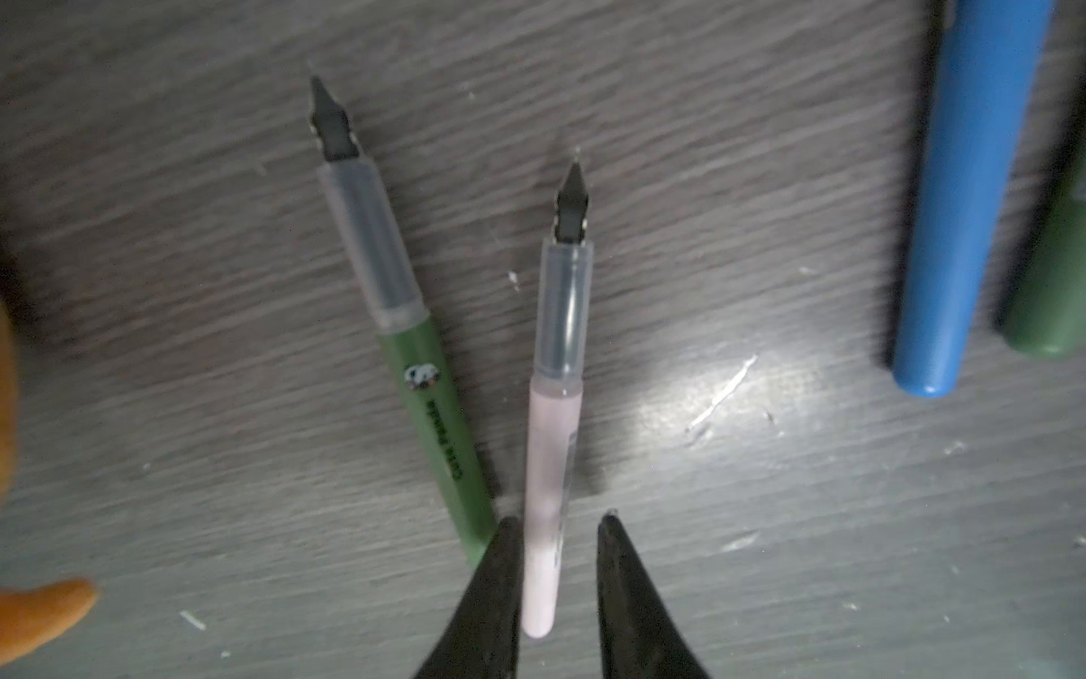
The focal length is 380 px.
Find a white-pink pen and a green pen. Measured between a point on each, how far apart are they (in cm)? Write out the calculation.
White-pink pen: pixel (556, 392), depth: about 8.2 cm
Green pen: pixel (348, 173), depth: about 6.9 cm
Gap in the image plane: about 5.5 cm
Depth gap = 8.2 - 6.9 = 1.3 cm
Total distance = sqrt(gap in the image plane^2 + depth gap^2) = sqrt(5.5^2 + 1.3^2) = 5.7 cm
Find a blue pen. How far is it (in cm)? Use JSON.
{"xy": [993, 36], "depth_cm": 5.9}
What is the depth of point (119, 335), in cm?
9.1
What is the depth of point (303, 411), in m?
0.10
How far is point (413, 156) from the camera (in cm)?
7.5
